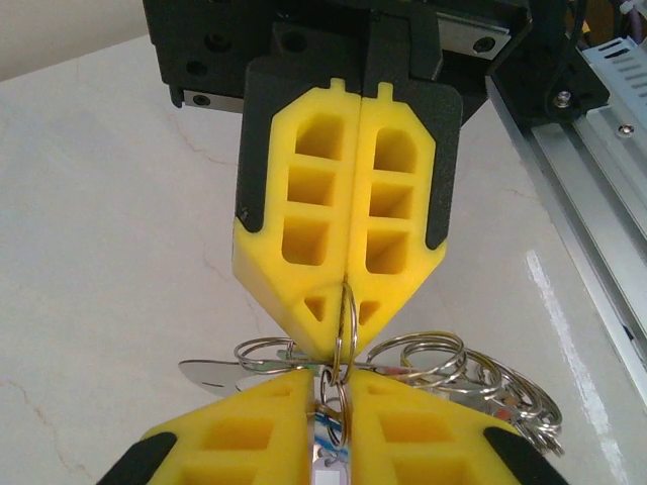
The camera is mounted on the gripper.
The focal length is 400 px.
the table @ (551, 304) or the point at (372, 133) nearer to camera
The point at (372, 133) is in front.
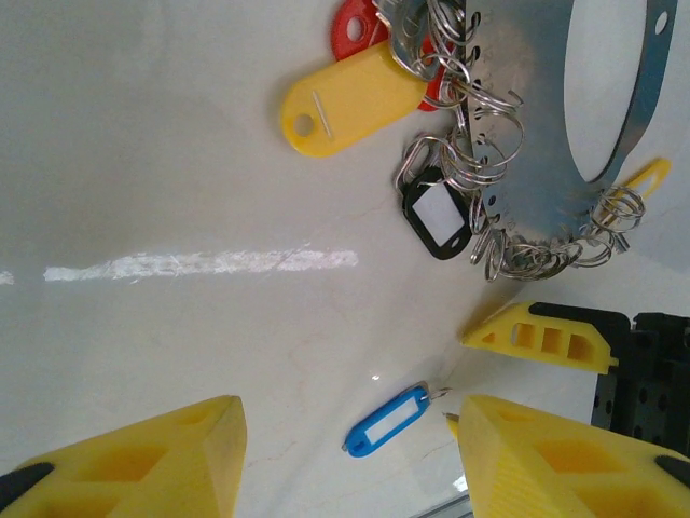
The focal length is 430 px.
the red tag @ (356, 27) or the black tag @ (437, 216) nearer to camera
The red tag is in front.
